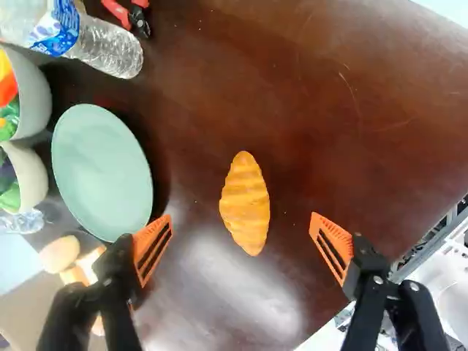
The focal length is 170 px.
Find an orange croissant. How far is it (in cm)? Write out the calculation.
Position in the image: (244, 202)
Edge pixels: (244, 151), (244, 250)
Span in the image = 250 - 151 = 99 px
Real span ≈ 13.0 cm
Distance = focal length * real span / span in the image = 170 * 13.0 / 99 = 22.3 cm
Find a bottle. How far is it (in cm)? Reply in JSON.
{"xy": [55, 31], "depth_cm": 15.1}
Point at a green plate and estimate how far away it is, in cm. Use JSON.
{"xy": [99, 164], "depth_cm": 31.5}
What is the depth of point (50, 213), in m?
0.42
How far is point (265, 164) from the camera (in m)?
0.23
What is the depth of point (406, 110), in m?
0.17
